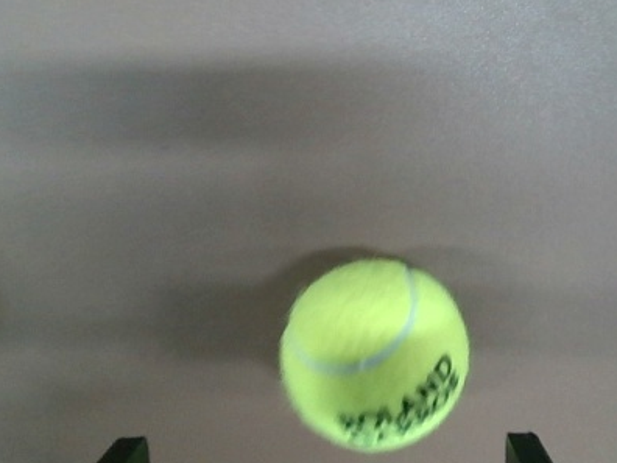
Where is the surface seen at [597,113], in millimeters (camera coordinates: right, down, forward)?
(110, -45, 219)

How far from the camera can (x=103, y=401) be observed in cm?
27.5

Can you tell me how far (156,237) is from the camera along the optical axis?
0.253 meters

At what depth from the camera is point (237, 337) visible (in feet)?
0.854

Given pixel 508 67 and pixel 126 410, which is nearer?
pixel 508 67

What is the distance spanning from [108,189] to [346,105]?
10.1 centimetres

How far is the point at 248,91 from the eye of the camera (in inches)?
9.18

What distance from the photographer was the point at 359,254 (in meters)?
0.245

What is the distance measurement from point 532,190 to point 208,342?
0.486ft

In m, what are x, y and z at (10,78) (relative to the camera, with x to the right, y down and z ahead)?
(-0.114, -0.059, 0.243)

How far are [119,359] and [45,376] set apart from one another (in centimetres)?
3.5

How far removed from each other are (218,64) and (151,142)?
4.1 cm

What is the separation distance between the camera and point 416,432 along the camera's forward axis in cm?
20.1

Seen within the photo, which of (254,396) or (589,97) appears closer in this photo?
(589,97)

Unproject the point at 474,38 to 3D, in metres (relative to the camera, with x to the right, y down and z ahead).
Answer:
(0.062, -0.072, 0.218)

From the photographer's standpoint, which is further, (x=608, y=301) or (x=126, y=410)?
(x=126, y=410)

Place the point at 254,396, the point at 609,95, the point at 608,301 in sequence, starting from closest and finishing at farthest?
the point at 609,95 < the point at 608,301 < the point at 254,396

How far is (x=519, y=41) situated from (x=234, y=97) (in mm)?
109

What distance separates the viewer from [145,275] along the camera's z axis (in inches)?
10.14

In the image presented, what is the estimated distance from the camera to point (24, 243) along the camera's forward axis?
0.260 m

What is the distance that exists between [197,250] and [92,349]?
0.218 feet

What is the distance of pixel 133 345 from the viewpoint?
0.267 metres

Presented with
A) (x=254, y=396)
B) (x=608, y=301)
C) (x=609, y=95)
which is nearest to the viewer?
(x=609, y=95)
